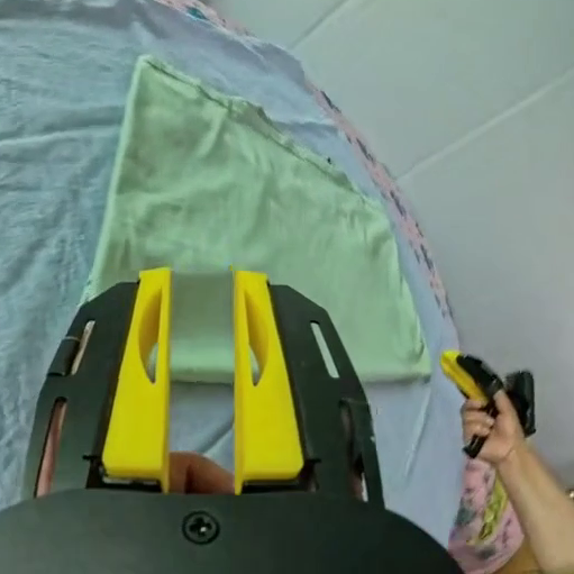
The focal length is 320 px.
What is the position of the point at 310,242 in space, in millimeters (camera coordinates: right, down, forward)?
(32, -58, 415)

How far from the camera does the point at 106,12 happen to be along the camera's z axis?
289 mm

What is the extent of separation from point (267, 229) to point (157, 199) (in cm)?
13.5

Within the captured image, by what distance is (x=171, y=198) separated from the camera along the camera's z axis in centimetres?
25.2

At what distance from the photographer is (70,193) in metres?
0.196

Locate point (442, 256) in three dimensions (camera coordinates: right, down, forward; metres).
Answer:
(0.613, -0.113, 1.200)

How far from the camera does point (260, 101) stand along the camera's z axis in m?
0.520

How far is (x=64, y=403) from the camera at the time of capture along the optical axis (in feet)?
0.206

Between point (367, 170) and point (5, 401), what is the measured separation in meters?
0.936

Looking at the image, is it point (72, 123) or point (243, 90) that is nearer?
point (72, 123)

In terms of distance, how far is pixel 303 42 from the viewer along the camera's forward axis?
92.5 cm

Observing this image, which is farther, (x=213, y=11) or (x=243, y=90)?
(x=213, y=11)

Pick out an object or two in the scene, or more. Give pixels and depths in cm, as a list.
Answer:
- green shirt [243,203]: 32.7 cm

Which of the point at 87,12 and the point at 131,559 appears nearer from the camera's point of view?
the point at 131,559

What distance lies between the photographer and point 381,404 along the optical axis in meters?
0.434

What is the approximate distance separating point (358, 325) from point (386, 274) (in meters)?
0.206

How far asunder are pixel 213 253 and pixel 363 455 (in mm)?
223

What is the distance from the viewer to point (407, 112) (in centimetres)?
96.5
